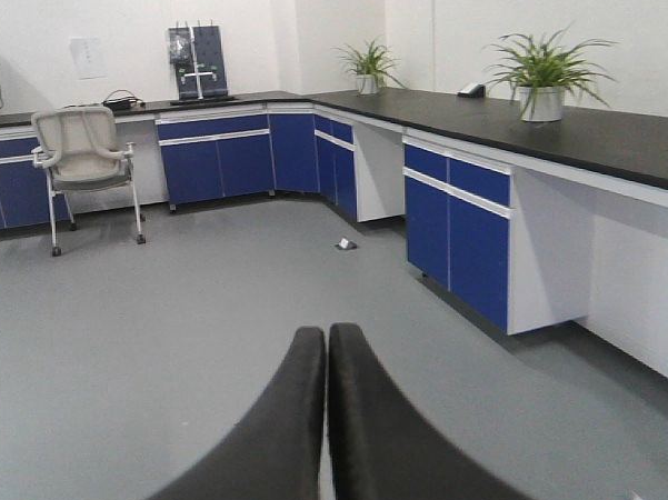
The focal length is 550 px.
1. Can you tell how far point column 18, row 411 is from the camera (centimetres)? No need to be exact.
180 centimetres
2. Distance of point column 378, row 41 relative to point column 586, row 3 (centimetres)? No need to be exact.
202 centimetres
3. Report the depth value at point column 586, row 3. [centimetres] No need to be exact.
214 centimetres
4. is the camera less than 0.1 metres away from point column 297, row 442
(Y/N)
Y
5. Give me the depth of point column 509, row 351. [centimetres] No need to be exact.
197 centimetres
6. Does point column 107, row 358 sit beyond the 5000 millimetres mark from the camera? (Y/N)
N
